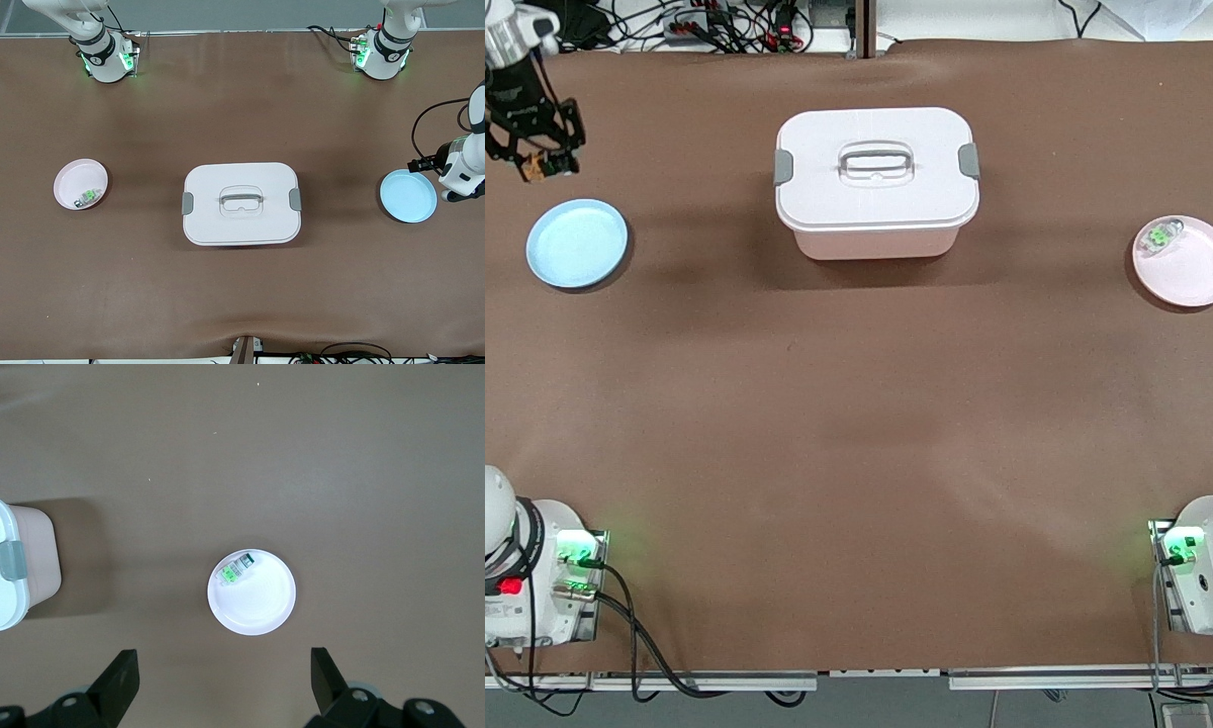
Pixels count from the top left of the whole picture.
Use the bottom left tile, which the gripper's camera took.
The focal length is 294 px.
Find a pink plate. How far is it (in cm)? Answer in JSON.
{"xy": [261, 607], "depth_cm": 62.9}
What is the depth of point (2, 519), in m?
0.48
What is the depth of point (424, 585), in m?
0.61
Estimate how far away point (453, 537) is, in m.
0.60
